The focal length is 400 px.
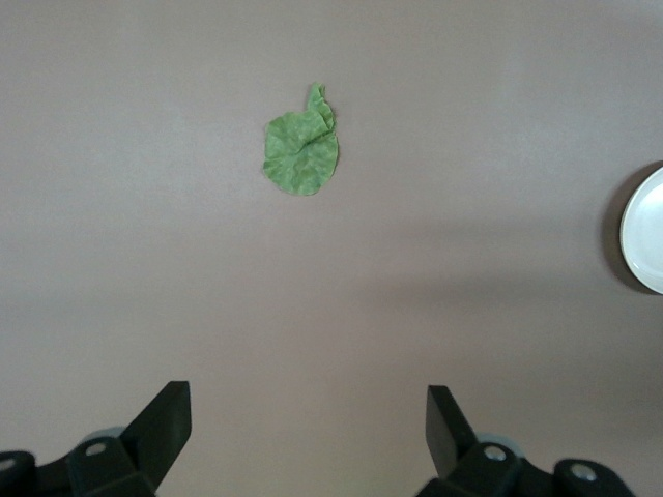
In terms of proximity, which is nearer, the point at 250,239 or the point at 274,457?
the point at 250,239

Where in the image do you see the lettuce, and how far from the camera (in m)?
(301,153), 0.561 m

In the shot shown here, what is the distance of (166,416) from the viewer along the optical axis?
130 mm

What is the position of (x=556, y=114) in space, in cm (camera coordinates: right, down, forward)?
(31.0, -19.4, 55.7)

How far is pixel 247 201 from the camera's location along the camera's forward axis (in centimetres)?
57.5

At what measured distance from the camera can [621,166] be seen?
1.863ft

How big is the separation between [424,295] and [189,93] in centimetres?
44.1

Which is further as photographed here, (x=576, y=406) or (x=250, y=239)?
(x=576, y=406)

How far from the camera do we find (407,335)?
605mm

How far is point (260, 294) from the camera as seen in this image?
0.596m

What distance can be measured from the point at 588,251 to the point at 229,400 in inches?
23.09

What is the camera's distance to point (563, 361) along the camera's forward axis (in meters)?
0.612

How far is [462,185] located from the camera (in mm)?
572

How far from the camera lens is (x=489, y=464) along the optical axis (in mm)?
100

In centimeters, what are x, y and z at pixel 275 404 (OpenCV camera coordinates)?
(-9.3, 23.6, 62.3)

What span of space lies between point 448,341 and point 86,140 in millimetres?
600

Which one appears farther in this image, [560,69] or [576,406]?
[576,406]

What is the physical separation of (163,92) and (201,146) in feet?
0.291
